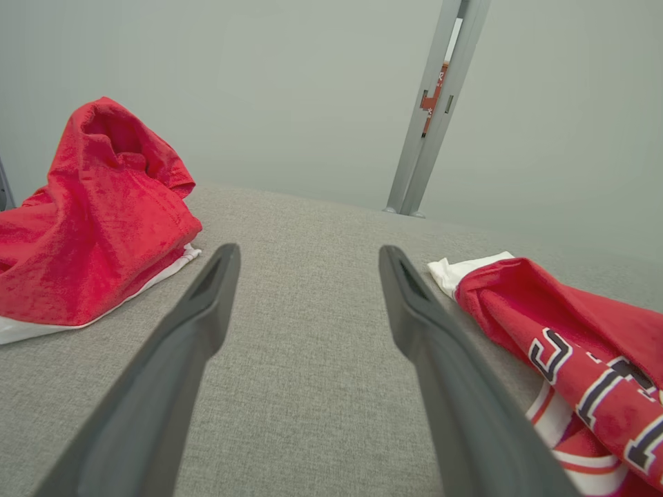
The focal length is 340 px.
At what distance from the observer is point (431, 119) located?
69.6 centimetres

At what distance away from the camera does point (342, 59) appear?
633 mm

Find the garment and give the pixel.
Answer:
(583, 345)

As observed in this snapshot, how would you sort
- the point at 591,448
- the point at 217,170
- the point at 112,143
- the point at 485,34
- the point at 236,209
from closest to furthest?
the point at 591,448
the point at 112,143
the point at 236,209
the point at 485,34
the point at 217,170

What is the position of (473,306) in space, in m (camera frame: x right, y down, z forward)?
(0.110, 0.045, 0.275)

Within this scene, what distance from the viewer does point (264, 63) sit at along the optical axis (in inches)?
24.92

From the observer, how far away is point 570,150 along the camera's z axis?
0.718 m

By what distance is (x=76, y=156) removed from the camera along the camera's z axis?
0.749 ft

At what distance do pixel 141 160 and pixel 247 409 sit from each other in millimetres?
232

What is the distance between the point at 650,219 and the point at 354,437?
93.3 cm

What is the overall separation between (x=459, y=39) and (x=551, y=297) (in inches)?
21.94

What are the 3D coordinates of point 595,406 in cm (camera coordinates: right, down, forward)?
(14.8, 8.9, 20.0)

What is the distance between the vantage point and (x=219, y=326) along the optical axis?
0.083 meters

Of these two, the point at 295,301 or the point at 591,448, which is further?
the point at 295,301

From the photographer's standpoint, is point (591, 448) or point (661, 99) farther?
point (661, 99)

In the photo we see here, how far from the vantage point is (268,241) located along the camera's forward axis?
1.128 feet

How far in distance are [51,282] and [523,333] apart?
31.9 centimetres

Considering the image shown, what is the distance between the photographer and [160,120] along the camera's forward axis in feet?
2.246
